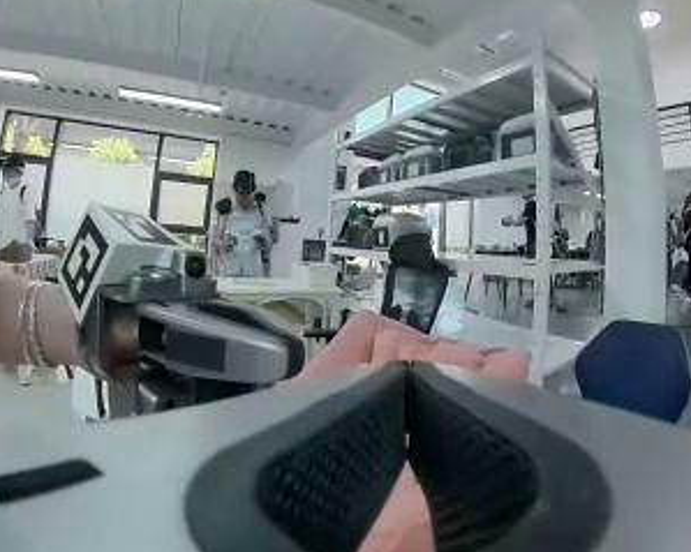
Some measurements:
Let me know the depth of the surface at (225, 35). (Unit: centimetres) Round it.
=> 274 cm
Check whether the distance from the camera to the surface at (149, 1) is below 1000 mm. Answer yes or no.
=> no
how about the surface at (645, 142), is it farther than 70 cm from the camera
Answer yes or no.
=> yes
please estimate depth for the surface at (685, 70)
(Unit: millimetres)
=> 3806 mm
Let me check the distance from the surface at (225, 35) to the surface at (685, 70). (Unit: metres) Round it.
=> 7.70 m
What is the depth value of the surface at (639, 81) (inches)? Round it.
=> 40 in
